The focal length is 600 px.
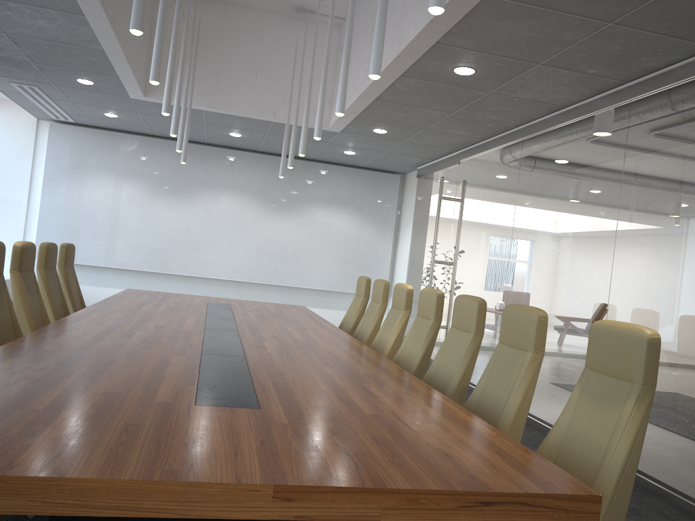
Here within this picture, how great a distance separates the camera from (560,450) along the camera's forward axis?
296 cm

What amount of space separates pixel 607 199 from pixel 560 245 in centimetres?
84

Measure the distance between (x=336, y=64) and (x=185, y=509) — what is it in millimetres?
8046

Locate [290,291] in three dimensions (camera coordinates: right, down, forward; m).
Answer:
(-1.14, 0.61, 11.97)

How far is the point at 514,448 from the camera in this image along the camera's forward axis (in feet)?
7.64

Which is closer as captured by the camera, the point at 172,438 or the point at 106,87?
the point at 172,438

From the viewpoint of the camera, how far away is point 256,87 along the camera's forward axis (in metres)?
8.60

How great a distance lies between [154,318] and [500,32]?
144 inches

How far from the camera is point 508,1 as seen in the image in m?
4.25

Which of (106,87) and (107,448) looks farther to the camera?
(106,87)

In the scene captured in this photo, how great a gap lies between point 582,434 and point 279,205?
9.34m

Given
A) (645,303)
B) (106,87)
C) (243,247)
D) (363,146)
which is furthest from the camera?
(243,247)

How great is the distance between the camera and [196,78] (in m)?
8.41

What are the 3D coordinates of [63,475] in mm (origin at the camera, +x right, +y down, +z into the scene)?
(-739, 560, 1565)

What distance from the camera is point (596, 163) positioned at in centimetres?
599

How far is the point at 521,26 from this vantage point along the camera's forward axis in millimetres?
4629

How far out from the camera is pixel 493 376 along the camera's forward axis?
3.72 m

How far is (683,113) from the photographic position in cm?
493

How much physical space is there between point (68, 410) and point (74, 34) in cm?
511

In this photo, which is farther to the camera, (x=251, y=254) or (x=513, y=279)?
(x=251, y=254)

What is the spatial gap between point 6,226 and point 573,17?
1014cm

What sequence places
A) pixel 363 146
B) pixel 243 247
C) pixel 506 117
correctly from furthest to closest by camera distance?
pixel 243 247, pixel 363 146, pixel 506 117

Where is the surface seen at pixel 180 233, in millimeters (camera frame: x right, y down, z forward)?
(-3126, -503, 11292)
